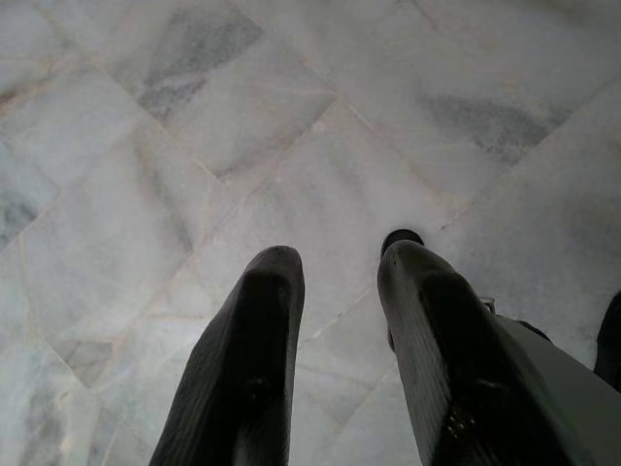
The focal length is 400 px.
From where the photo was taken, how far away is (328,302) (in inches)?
26.21

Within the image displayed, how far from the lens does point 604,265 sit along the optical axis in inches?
23.65

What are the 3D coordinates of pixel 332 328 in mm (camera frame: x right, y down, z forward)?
(31, 163, 662)

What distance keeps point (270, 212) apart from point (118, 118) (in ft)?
1.16

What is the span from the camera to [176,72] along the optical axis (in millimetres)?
734

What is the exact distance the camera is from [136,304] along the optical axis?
732mm

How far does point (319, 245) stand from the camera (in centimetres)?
67.2

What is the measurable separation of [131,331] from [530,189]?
73.2 centimetres

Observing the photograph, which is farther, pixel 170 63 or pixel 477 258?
pixel 170 63

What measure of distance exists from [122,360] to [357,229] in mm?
498

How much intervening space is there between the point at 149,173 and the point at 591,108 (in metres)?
0.75

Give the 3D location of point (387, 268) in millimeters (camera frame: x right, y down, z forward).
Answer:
(18, 9, 99)

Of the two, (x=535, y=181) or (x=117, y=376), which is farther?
(x=117, y=376)

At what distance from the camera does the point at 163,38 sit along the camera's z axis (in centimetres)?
74.3

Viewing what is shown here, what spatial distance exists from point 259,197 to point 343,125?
190mm

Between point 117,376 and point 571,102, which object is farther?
point 117,376

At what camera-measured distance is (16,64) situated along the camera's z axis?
2.672 ft

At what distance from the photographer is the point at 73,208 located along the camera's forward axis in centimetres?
76.8

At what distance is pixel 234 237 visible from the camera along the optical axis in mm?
700

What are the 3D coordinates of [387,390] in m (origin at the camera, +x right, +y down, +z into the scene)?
(0.120, 0.260, 0.643)

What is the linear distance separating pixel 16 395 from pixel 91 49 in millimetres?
697
